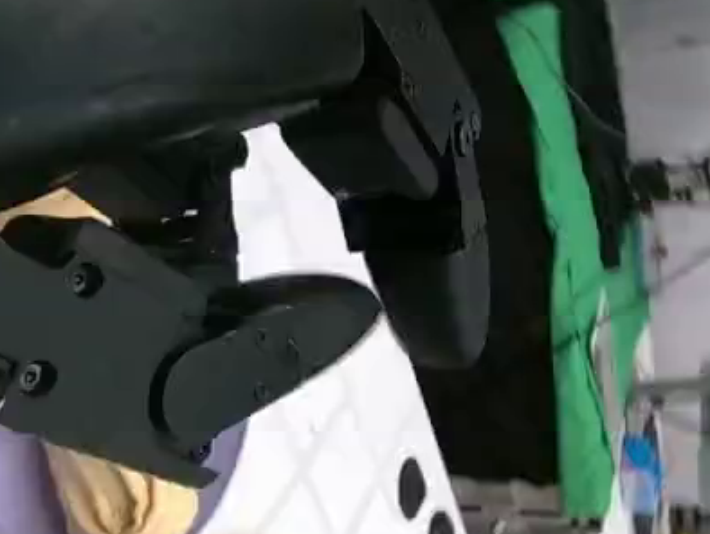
For pixel (2, 442) and pixel (482, 408), whose distance to the camera is larger?
A) pixel (2, 442)
B) pixel (482, 408)

B) pixel (482, 408)

What is the distance between the camera and pixel (516, 491)?
A) 1025 mm
B) 485 mm

A) 1025 mm

Work out which of pixel (532, 271) and pixel (651, 497) is closer to the camera.
A) pixel (532, 271)
B) pixel (651, 497)

A) pixel (532, 271)

Taking pixel (561, 527) as the closer one, how much farther is pixel (653, 220)?
A) 277 mm
B) 558 mm
C) 2264 mm
D) 1124 mm

B) 558 mm

